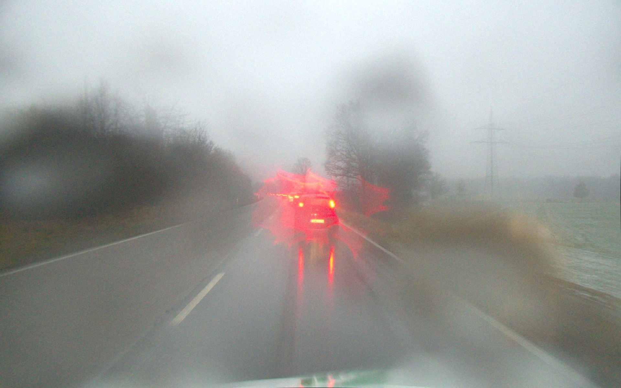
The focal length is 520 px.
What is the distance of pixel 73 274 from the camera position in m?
9.58

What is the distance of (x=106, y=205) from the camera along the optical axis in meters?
26.7

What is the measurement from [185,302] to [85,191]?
19.8m

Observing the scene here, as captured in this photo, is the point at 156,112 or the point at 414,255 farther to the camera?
the point at 156,112

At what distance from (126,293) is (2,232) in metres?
10.2

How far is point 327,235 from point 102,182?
45.8 ft

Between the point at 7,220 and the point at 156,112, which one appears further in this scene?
the point at 156,112

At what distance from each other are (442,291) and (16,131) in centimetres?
1762

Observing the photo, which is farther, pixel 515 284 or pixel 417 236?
pixel 417 236

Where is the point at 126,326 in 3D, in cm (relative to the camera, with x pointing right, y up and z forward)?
(-223, -152, 614)

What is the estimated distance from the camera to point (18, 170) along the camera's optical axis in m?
18.7

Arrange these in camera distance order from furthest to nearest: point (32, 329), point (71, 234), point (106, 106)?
point (106, 106) → point (71, 234) → point (32, 329)

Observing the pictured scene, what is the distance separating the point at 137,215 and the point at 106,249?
1367 centimetres

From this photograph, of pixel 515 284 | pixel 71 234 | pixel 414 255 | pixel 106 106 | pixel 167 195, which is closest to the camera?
pixel 515 284

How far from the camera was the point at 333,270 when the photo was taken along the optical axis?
18.4 metres

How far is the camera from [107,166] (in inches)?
1106

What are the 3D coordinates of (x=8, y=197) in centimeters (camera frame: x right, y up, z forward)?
(-1078, -23, 1834)

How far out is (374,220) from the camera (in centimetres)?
2721

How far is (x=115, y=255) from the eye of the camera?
11885 millimetres

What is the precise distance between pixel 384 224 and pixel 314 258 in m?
5.57

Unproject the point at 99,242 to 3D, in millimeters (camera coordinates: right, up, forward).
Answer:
(-6191, -1392, 14935)

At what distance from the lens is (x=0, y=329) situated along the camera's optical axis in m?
5.80

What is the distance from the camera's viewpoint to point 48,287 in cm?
836
